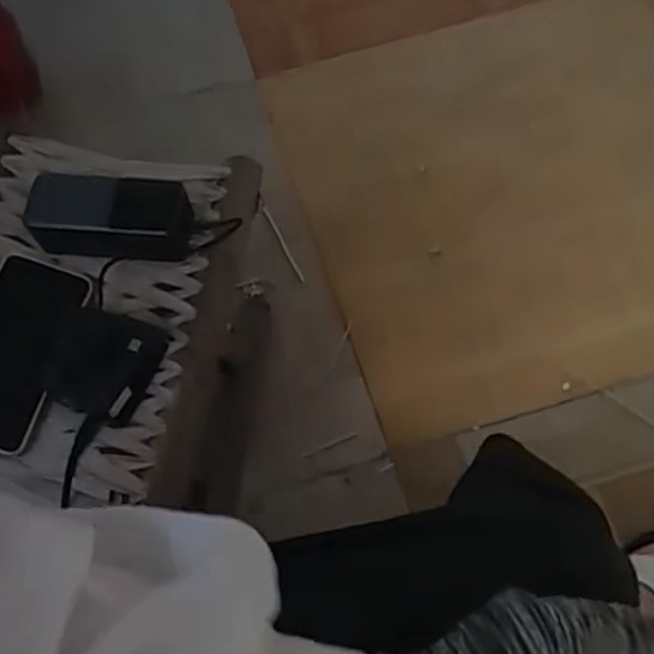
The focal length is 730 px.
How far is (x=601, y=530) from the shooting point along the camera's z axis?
1.342ft

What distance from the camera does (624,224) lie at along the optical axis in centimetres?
105.1

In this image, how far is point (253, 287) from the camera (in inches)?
37.64

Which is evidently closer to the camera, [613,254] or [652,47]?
[613,254]

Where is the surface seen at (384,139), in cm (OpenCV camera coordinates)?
(8.2, -26.9, 105.5)

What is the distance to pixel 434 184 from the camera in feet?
3.68

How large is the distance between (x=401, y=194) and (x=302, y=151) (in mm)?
188

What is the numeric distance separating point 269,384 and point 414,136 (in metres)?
0.45

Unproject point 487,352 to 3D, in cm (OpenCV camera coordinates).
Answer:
(19.5, 3.1, 91.3)

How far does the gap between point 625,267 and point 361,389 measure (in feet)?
1.35

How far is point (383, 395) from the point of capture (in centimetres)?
90.1

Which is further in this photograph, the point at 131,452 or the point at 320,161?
the point at 320,161

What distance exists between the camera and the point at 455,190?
114.1cm

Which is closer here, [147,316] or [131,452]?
[131,452]

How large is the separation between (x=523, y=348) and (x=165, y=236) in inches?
19.56

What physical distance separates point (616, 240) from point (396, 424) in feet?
1.39

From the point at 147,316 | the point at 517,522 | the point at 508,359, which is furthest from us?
the point at 508,359

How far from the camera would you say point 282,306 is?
946mm

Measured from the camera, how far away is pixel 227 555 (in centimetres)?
31.6

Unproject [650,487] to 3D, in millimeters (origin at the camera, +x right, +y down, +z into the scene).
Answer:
(365, 181, 858)

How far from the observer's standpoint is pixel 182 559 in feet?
1.04

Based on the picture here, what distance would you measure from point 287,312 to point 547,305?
12.53 inches

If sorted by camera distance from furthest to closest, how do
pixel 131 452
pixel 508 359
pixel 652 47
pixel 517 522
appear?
1. pixel 652 47
2. pixel 508 359
3. pixel 131 452
4. pixel 517 522
